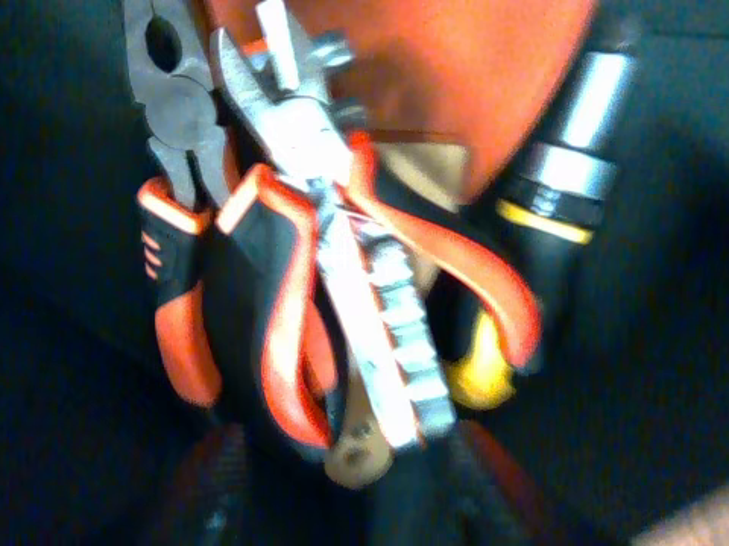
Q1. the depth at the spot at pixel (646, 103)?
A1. 14.5 cm

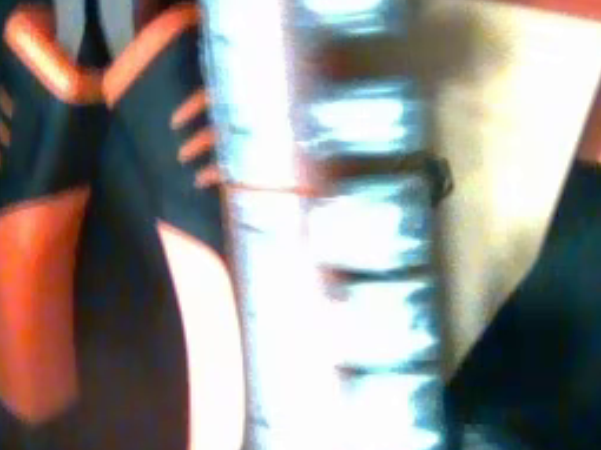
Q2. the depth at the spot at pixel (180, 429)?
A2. 12.9 cm

